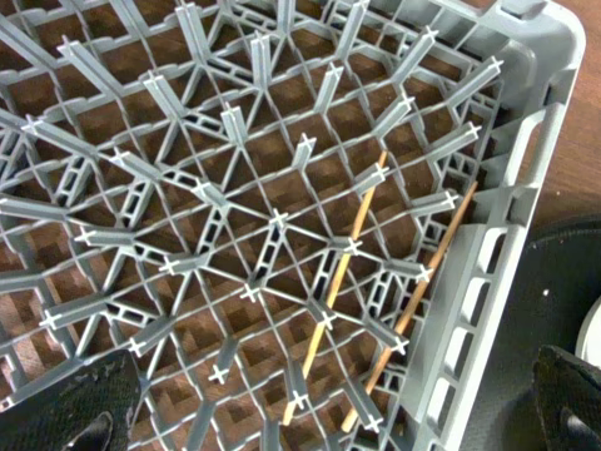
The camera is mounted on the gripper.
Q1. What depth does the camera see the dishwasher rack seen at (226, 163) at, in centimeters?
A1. 35.1 cm

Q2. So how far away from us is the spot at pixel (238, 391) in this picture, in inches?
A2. 13.4 in

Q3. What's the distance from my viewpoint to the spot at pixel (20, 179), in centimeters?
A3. 33.3 cm

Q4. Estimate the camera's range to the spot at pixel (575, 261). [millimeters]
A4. 374 mm

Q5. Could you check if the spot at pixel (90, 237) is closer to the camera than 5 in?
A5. No

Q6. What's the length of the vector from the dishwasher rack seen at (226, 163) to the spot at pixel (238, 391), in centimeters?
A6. 19.0 cm

